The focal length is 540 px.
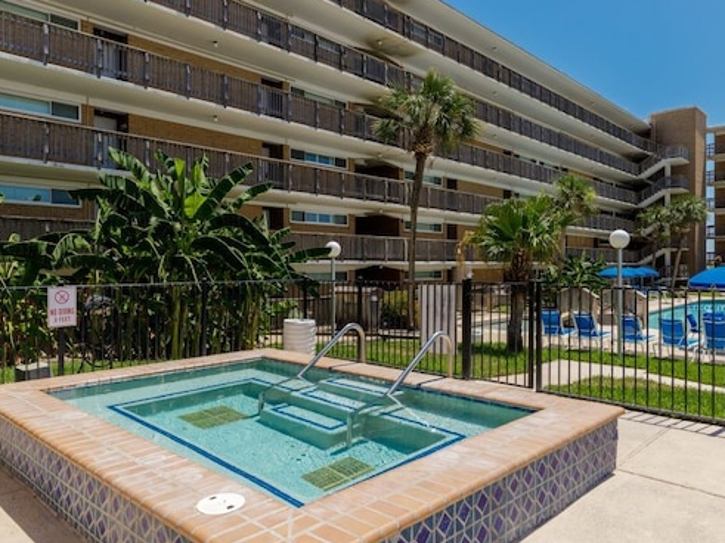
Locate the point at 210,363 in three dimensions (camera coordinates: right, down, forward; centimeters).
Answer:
(-241, 146, 863)

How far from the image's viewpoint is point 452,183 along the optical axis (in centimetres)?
3214

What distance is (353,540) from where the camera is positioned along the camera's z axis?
280cm

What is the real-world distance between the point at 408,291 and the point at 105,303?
33.4 feet

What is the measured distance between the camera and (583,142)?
41.7m

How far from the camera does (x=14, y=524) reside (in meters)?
4.21

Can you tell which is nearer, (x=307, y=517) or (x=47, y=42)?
(x=307, y=517)

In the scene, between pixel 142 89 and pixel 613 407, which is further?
pixel 142 89

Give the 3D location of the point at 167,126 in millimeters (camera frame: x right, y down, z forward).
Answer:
(-6950, -5198, 19268)

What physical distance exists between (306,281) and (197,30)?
37.8 feet

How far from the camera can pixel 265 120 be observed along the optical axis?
812 inches

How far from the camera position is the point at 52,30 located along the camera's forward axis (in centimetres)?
1519

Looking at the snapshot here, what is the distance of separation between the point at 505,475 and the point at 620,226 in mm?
47055

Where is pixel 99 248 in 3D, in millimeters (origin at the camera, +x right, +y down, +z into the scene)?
(-5893, -519, 12186)

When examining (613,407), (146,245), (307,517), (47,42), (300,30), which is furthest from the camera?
(300,30)

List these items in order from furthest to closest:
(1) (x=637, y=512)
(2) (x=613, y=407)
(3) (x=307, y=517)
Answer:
(2) (x=613, y=407) > (1) (x=637, y=512) > (3) (x=307, y=517)

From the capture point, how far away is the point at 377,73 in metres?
25.2

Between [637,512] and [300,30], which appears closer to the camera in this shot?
[637,512]

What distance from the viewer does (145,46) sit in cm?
1868

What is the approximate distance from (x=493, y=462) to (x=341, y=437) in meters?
2.51

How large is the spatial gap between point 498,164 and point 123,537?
31820 millimetres

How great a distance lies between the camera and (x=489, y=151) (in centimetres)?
3238

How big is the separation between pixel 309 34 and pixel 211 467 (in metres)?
21.0
